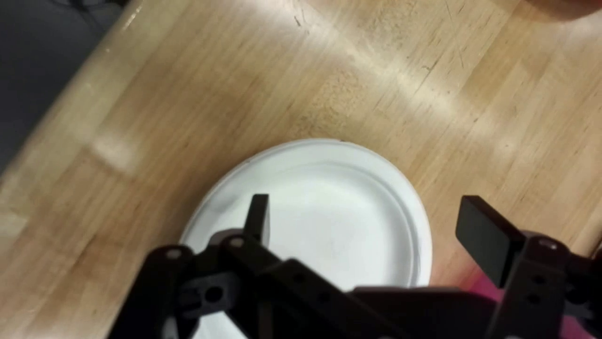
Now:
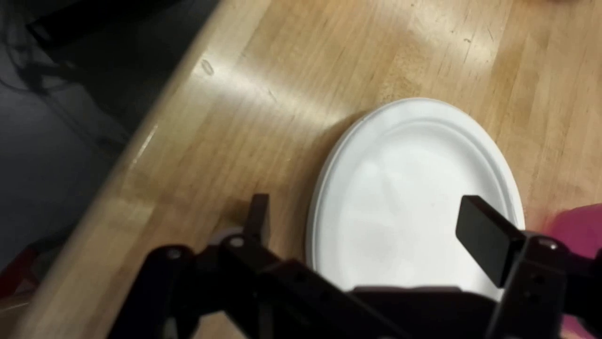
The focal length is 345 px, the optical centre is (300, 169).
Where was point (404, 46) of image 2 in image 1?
[337, 73]
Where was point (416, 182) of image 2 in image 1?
[317, 219]
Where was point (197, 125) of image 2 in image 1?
[76, 149]
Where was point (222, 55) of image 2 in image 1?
[110, 80]
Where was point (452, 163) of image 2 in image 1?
[364, 204]
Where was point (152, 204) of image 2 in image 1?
[25, 219]
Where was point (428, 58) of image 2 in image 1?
[367, 87]
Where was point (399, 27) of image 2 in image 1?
[335, 52]
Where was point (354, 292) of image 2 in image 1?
on the gripper
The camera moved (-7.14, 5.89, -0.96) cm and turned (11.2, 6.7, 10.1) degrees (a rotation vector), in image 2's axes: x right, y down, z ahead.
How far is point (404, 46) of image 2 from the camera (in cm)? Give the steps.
Same point in image 1: (337, 73)
Lens distortion: small
With the camera's turn undone = (337, 73) rotated by (-11.2, -6.7, -10.1) degrees = (285, 141)
Disparity in x = 285 - 404 = -119 px
Pixels from centre = 285 - 300 = -15 px
Depth = (focal length × move right - pixels from centre × move ahead) / disparity = (345 × (-7.14) - (-15) × (-0.96)) / (-119) = (-2463.3 - 14.4) / (-119) = -2477.7 / (-119) = 20.8 cm
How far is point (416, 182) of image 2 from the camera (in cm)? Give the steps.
Same point in image 1: (317, 219)
Lens distortion: small
With the camera's turn undone = (317, 219) rotated by (-11.2, -6.7, -10.1) degrees = (292, 290)
Disparity in x = 292 - 416 = -124 px
Pixels from centre = 292 - 300 = -8 px
Depth = (focal length × move right - pixels from centre × move ahead) / disparity = (345 × (-7.14) - (-8) × (-0.96)) / (-124) = (-2463.3 - 7.68) / (-124) = -2470.98 / (-124) = 19.9 cm
